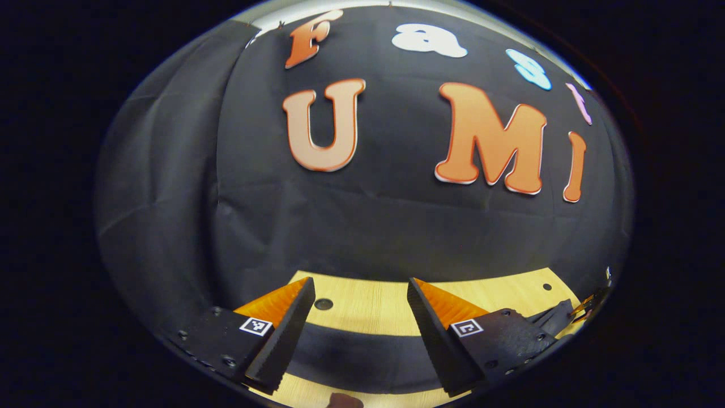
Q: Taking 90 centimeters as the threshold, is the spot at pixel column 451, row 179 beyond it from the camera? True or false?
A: false
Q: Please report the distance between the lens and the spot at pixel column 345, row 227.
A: ~52.2 centimeters
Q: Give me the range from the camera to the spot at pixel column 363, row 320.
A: ~38.9 centimeters
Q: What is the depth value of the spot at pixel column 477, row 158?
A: ~34.6 centimeters
